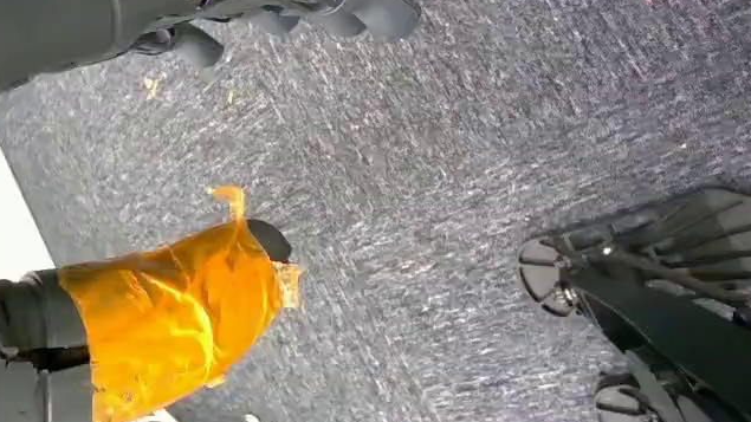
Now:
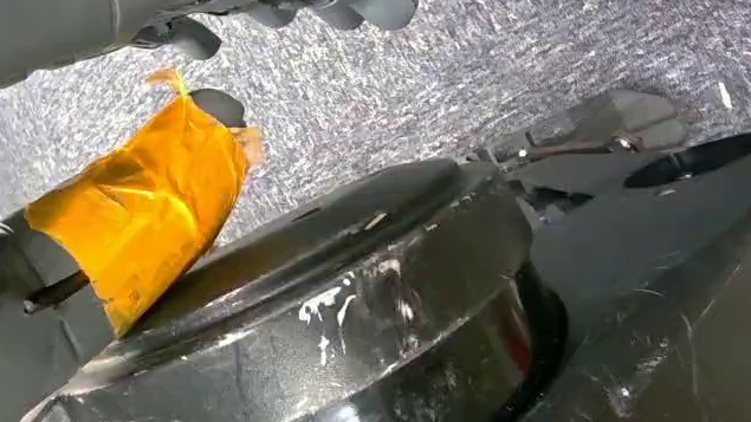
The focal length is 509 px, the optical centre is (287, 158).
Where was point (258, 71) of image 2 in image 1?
[315, 130]
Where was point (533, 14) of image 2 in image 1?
[618, 100]
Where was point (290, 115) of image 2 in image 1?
[348, 177]
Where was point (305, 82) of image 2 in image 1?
[366, 146]
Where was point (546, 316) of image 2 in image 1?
out of view
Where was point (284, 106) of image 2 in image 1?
[342, 168]
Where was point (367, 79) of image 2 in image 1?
[432, 150]
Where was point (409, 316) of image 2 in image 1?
out of view
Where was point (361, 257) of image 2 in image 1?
out of view
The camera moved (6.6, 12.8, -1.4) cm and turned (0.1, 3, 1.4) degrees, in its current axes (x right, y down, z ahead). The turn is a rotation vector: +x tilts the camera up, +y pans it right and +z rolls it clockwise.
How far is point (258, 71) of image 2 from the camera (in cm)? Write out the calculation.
Match in image 1: (315, 130)
Lens distortion: small
With the camera's turn undone = (315, 130) rotated by (-0.1, -3, -1.4) degrees = (288, 131)
Parallax in y = 131 - 71 = 60 px
Pixels from centre = 131 - 158 = -27 px
Depth = (focal length * move down - pixels from centre * move ahead) / parallax = (509 * 12.8 - (-27) * (-1.4)) / 60 = (6515.2 - 37.8) / 60 = 6477.4 / 60 = 108.0 cm
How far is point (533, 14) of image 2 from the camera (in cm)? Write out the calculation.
Match in image 1: (618, 100)
Lens distortion: small
With the camera's turn undone = (618, 100) rotated by (-0.1, -3, -1.4) degrees = (580, 95)
Parallax in y = 95 - 14 = 81 px
Pixels from centre = 95 - 158 = -63 px
Depth = (focal length * move down - pixels from centre * move ahead) / parallax = (509 * 12.8 - (-63) * (-1.4)) / 81 = (6515.2 - 88.2) / 81 = 6427 / 81 = 79.3 cm
